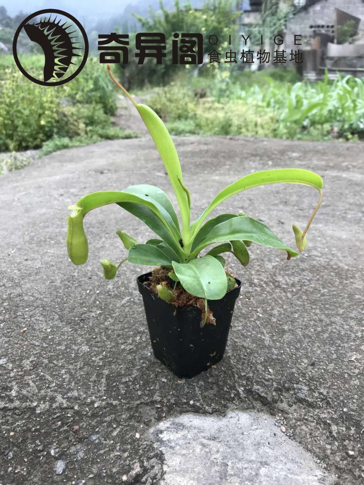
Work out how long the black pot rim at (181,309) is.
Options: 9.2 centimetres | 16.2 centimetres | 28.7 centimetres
9.2 centimetres
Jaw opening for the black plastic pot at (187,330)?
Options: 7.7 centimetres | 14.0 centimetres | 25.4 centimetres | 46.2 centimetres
7.7 centimetres
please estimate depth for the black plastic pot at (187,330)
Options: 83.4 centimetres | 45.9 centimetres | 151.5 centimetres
45.9 centimetres
